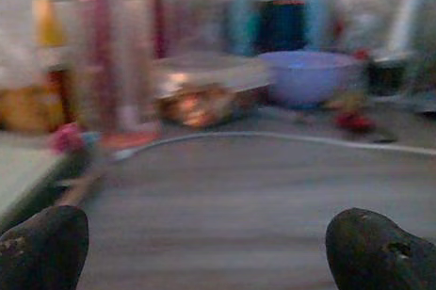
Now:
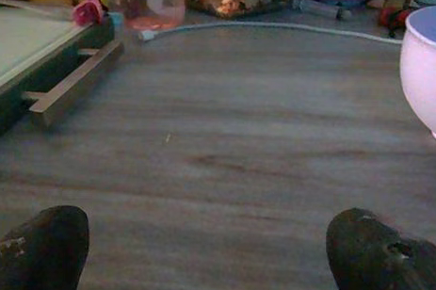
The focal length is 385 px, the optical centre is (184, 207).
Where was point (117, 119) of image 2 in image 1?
[100, 258]
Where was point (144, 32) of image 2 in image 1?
[122, 151]
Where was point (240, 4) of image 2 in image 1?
[211, 116]
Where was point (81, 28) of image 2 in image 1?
[60, 156]
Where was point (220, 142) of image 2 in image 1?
[208, 281]
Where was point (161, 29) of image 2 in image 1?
[138, 145]
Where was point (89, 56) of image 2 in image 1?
[68, 187]
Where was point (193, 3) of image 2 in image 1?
[166, 115]
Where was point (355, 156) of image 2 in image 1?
hidden
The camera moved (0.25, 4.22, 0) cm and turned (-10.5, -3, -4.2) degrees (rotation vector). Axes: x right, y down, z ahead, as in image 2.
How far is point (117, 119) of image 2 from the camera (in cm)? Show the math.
Match in image 1: (100, 258)
Lens distortion: small
With the camera's turn undone = (100, 258) rotated by (10.5, 3, 4.2) degrees = (120, 182)
Shift in y = 182 - 119 = 63 px
Pixels from centre = 182 - 207 = -25 px
Depth = (focal length · move down - pixels from centre · move ahead) / shift = (385 · 4.22 - (-25) · 0) / 63 = (1624.7 - 0) / 63 = 1624.7 / 63 = 25.8 cm
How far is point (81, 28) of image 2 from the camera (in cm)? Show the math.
Match in image 1: (60, 156)
Lens distortion: small
With the camera's turn undone = (60, 156) rotated by (10.5, 3, 4.2) degrees = (84, 74)
Shift in y = 74 - 28 = 46 px
Pixels from centre = 74 - 207 = -133 px
Depth = (focal length · move down - pixels from centre · move ahead) / shift = (385 · 4.22 - (-133) · 0) / 46 = (1624.7 - 0) / 46 = 1624.7 / 46 = 35.3 cm
